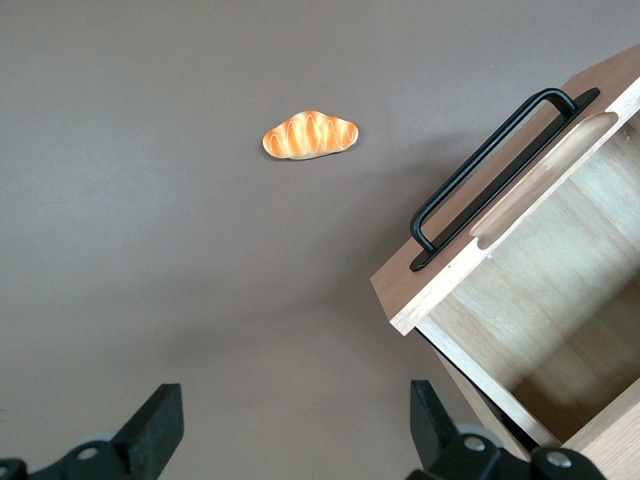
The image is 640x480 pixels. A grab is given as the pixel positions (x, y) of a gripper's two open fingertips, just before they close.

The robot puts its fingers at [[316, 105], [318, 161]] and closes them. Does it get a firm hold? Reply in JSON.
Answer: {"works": true}

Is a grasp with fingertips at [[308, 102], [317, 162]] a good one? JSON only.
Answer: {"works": true}

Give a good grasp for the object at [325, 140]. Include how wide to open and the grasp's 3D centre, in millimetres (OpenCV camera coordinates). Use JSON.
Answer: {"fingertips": [[304, 103], [315, 163]], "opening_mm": 86, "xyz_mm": [-19, -163, 566]}

